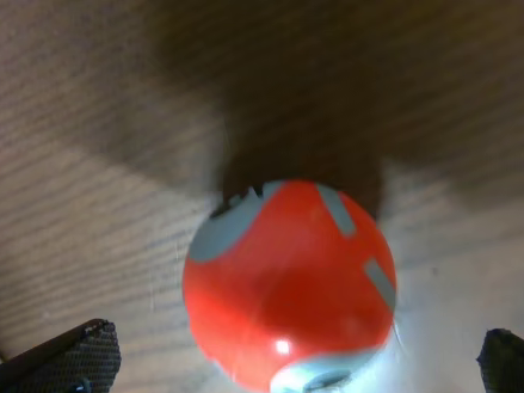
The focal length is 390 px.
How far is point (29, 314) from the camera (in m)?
0.158
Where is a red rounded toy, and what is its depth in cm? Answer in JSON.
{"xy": [290, 269], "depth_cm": 8.8}
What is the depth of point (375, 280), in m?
0.095
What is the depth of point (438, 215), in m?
0.132
